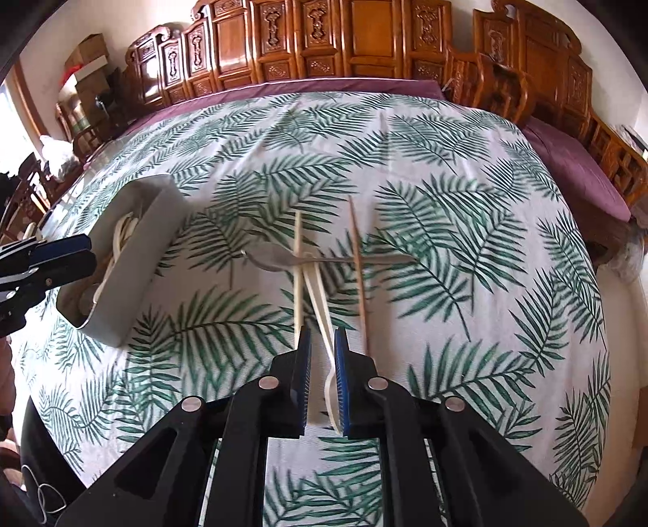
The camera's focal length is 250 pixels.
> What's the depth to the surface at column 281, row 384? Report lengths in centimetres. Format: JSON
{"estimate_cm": 7.8}
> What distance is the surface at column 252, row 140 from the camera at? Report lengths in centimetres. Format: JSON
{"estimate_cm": 35.8}
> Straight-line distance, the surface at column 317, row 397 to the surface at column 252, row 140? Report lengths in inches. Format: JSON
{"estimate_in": 15.1}
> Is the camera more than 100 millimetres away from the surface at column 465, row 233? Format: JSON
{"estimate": true}
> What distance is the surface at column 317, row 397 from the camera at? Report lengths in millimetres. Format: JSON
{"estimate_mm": 159}
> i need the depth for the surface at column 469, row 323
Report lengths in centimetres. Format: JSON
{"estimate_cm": 17.4}
